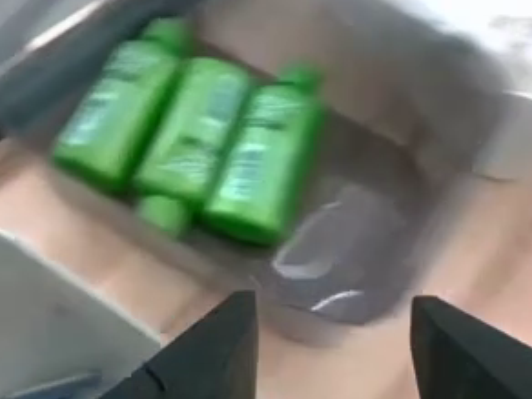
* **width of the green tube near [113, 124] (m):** 0.04
